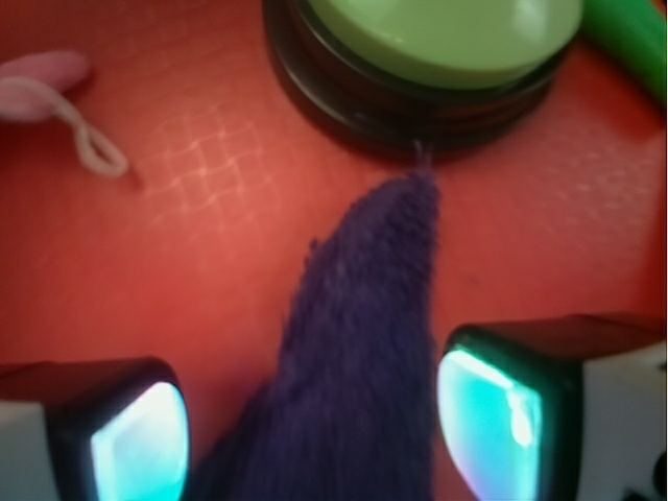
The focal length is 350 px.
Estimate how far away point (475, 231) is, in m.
0.097
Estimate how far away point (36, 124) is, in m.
0.094
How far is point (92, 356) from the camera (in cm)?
9.0
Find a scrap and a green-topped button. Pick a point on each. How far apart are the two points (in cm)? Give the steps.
Scrap: at (361, 354), depth ~ 8.0 cm
Green-topped button: at (438, 52), depth ~ 6.7 cm
Gap in the image plane ~ 6.5 cm
Depth gap = 8.0 - 6.7 = 1.3 cm
Distance = sqrt(gap in the image plane**2 + depth gap**2) = sqrt(6.5**2 + 1.3**2) = 6.6 cm
